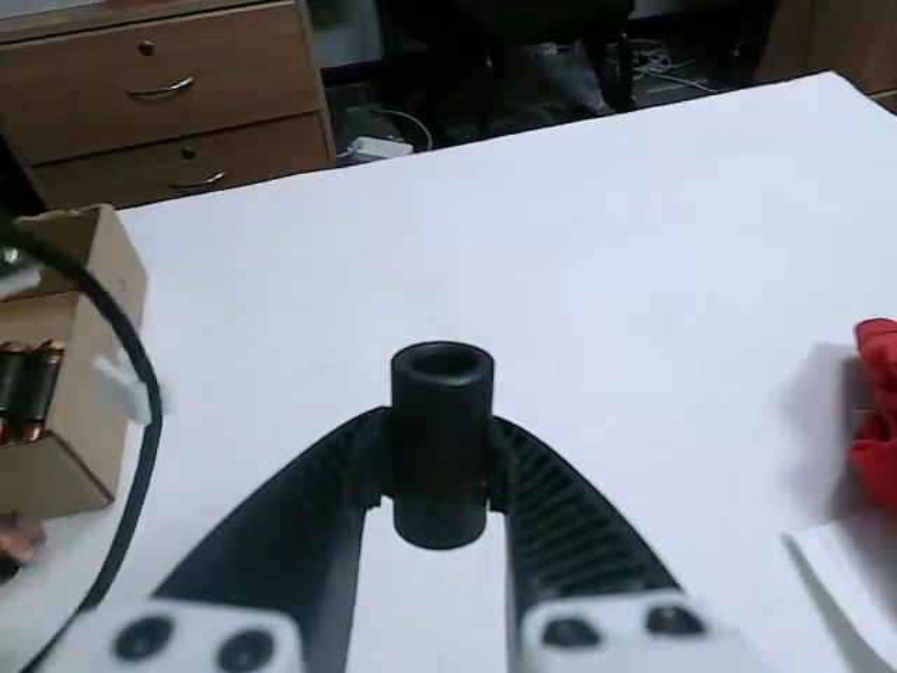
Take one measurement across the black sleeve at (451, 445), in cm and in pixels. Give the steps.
Actual size ≈ 2.0 cm
Edges: (393, 445), (492, 445)
Size in the image = 492 − 393 = 99 px
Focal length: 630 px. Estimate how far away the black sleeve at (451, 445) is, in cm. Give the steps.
Depth = focal length × actual size ÷ size in the image = 630 × 2.0 ÷ 99 = 12.7 cm
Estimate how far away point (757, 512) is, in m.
0.254
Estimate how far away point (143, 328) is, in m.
0.330
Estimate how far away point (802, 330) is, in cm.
32.2
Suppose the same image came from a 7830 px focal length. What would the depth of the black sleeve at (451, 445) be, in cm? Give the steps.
Depth = focal length × actual size ÷ size in the image = 7830 × 2.0 ÷ 99 = 158.2 cm
